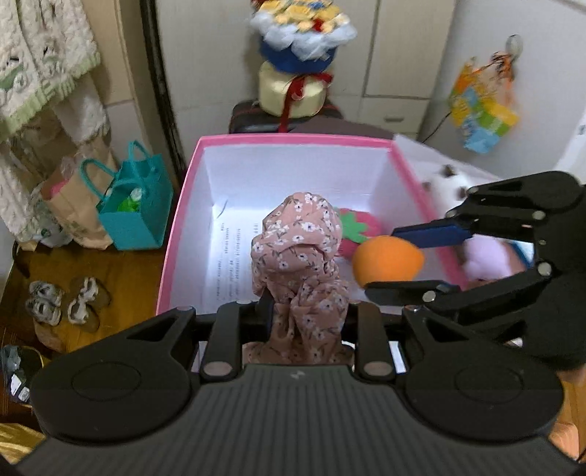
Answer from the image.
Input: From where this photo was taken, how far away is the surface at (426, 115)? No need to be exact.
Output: around 109 centimeters
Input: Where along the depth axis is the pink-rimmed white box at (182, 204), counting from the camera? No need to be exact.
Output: around 20 centimeters
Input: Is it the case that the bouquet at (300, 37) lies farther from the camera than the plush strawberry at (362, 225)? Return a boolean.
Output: true
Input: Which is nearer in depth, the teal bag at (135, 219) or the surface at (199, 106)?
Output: the teal bag at (135, 219)
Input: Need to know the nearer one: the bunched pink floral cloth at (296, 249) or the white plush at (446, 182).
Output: the bunched pink floral cloth
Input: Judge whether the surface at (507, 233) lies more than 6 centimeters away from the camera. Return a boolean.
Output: true
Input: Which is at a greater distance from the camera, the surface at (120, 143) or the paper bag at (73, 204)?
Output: the surface at (120, 143)
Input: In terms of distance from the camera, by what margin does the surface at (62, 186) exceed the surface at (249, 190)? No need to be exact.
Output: around 32 centimeters
